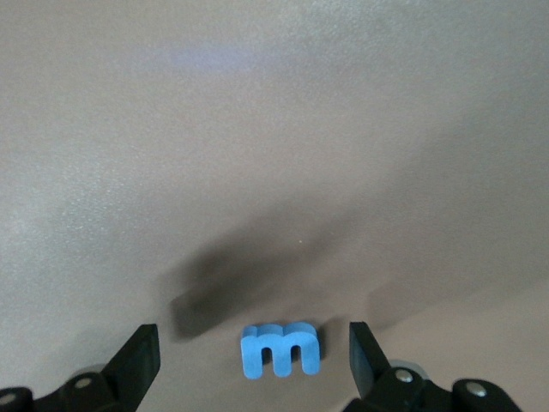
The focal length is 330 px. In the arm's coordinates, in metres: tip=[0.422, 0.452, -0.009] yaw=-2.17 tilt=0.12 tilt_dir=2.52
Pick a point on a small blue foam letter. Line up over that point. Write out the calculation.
Small blue foam letter: at (279, 338)
Spot straight below the gripper: (254, 328)
Error right in the picture ≈ 0.012 m
Error up in the picture ≈ 0.002 m
Picture right, in the arm's axes = (cos(yaw), sin(yaw)) = (cos(-2.17), sin(-2.17)) = (-0.564, -0.826)
Picture up, in the arm's axes = (-sin(yaw), cos(yaw)) = (0.826, -0.564)
Move = error right * picture right + error up * picture up = 0.012 * (-0.564, -0.826) + 0.002 * (0.826, -0.564) = (-0.005, -0.011) m
New position = tip + move = (0.422, 0.452) + (-0.005, -0.011) = (0.417, 0.441) m
Distance to move = sqrt((-0.005)^2 + (-0.011)^2) = 0.012 m
Lined up before the move (within 0.02 m)? 0.012 < 0.02, so yes
